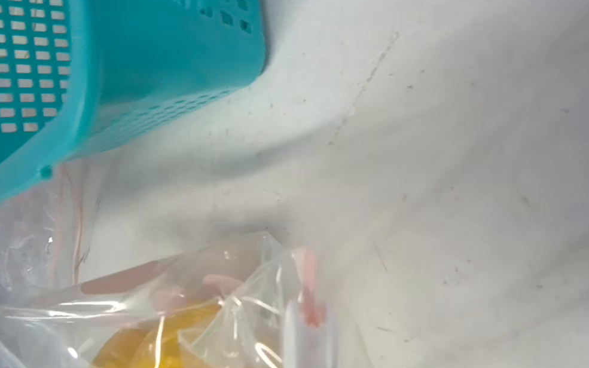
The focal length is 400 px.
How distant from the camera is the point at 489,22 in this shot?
0.445ft

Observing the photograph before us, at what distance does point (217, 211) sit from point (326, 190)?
0.09m

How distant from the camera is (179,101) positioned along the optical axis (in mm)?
184

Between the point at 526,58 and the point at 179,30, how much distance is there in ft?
0.41

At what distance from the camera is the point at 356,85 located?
17.4 cm

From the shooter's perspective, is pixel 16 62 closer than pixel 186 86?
No

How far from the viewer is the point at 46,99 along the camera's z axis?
1.059 feet

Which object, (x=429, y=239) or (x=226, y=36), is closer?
(x=429, y=239)

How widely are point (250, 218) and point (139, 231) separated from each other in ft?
0.49

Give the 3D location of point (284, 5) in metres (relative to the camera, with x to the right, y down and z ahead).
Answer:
(-0.005, -0.081, 0.199)

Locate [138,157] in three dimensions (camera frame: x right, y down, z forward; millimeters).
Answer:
(-125, -20, 328)

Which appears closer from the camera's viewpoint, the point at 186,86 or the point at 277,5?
the point at 186,86

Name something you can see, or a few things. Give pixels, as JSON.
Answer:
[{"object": "pink zip strip", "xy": [310, 271]}, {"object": "white slider", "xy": [311, 342]}]

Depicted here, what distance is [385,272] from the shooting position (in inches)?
6.81

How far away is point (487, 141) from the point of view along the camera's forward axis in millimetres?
139

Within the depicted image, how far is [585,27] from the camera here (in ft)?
0.39

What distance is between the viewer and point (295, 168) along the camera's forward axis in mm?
204
